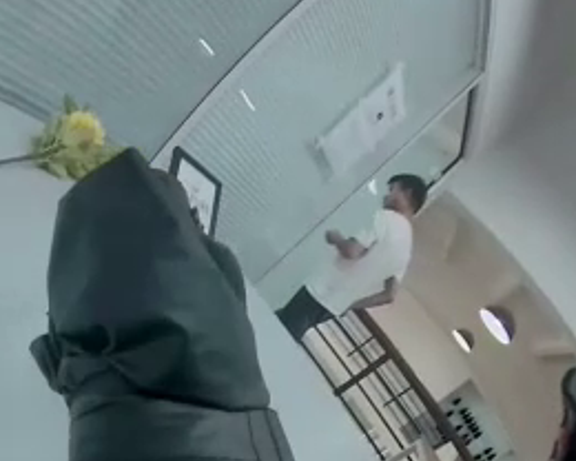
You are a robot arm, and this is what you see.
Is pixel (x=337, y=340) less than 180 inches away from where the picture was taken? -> yes
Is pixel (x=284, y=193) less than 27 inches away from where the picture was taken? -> no
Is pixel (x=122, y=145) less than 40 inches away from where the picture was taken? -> yes
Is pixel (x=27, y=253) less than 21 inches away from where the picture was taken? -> yes
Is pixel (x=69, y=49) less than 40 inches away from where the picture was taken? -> yes
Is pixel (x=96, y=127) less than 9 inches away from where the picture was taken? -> no
